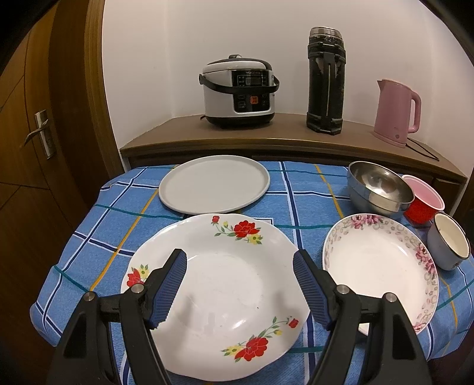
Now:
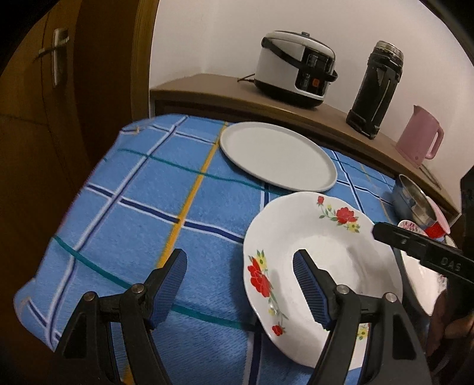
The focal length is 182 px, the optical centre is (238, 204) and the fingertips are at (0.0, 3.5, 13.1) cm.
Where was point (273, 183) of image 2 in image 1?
[191, 213]
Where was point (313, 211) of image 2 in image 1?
[208, 230]
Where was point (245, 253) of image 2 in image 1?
[129, 266]
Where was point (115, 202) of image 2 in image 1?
[86, 241]
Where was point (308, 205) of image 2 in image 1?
[202, 225]
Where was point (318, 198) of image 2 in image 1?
[213, 218]
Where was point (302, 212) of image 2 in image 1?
[196, 232]
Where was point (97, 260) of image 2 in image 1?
[72, 275]
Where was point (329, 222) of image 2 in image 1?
[227, 238]
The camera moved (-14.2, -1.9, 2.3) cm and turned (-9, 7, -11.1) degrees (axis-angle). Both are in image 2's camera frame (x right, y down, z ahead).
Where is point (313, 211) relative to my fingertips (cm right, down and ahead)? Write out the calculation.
Match in image 1: (208, 230)
Lens distortion: small
With the camera's turn undone = (208, 230) rotated by (9, -7, 11.1) degrees = (183, 193)
Parallax in x = 183 - 313 = -130 px
Pixels from centre = 183 - 238 = -55 px
Depth = (focal length * move right - pixels from centre * move ahead) / parallax = (182 * (-14.2) - (-55) * 2.3) / (-130) = (-2584.4 - (-126.5)) / (-130) = -2457.9 / (-130) = 18.9 cm
Right of the camera: about 8.2 cm
Down from the camera: about 0.8 cm
Offset = (right, down, depth) - fingertips = (8.2, 0.8, 18.9) - (0.0, 3.5, 13.1) = (8.2, -2.7, 5.8) cm
If I closed now, would that point be between the fingertips? no
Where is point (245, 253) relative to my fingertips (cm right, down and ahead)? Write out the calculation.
Match in image 1: (129, 266)
Lens distortion: too large to triangulate
Depth by eye: about 12.2 cm
Right of the camera = (x - centre x) * depth / focal length = (245 - 238) * 12.2 / 182 = 0.5 cm
Down from the camera = (y - centre y) * depth / focal length = (253 - 204) * 12.2 / 182 = 3.3 cm
Offset = (right, down, depth) - fingertips = (0.5, 3.3, 12.2) - (0.0, 3.5, 13.1) = (0.5, -0.2, -0.9) cm
If I closed now, would that point be between the fingertips? yes
